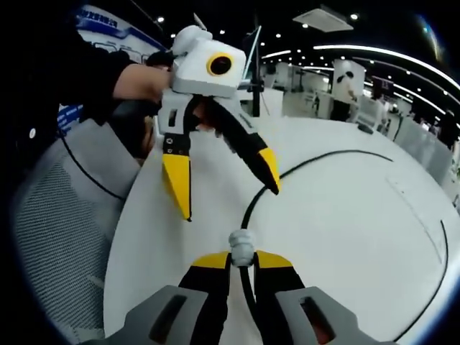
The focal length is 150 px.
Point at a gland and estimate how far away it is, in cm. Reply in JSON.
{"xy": [242, 246], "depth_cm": 11.0}
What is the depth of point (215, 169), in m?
0.284
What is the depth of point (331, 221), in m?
0.178
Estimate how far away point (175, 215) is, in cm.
19.6
